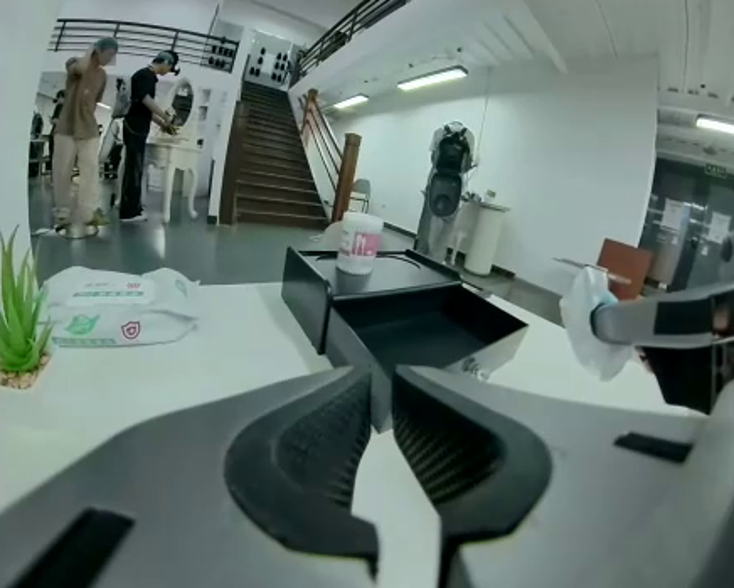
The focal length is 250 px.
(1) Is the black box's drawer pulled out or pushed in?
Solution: Pulled out
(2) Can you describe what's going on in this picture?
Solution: A gripper's dark jaws point at a white table holding a black box with a drawer, a white and pink container, a soft white packet and a green plant, with people and a staircase in the room behind.
(3) Given 20 feet, is the spot at pixel (182, 228) nearer the camera than that? Answer yes or no.
Solution: yes
(4) Depth reading at the packet located at (585, 317), in feet? Digits only.
Solution: 0.5
(5) how far behind the spot at pixel (293, 292), depth-wise, is the spot at pixel (236, 32), in feet? Digits only.
Solution: 8.9
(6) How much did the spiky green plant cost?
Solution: The photo can't tell me what the plant cost.
